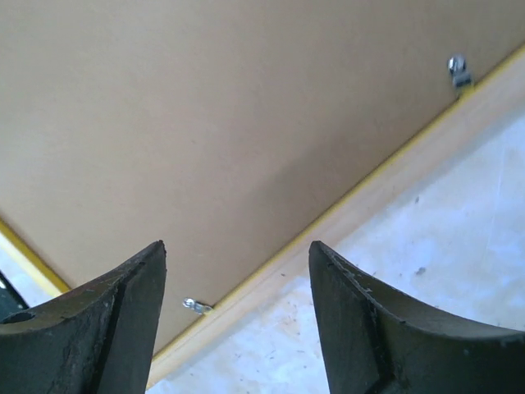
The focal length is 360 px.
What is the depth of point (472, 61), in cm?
16.3
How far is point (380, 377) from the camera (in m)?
0.07
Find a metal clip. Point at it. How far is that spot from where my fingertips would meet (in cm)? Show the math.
Where the fingertips would meet: pixel (237, 248), depth: about 14.9 cm
Metal clip: pixel (192, 304), depth: about 25.5 cm
Ahead = object depth - fingertip depth = 25.5 - 14.9 = 10.6 cm
Right of the fingertips: about -3.5 cm
Down from the fingertips: about 5.5 cm
Total distance = sqrt(ahead^2 + right^2 + down^2) = sqrt(10.6^2 + (-3.5)^2 + 5.5^2) = 12.4 cm
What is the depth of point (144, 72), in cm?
20.9
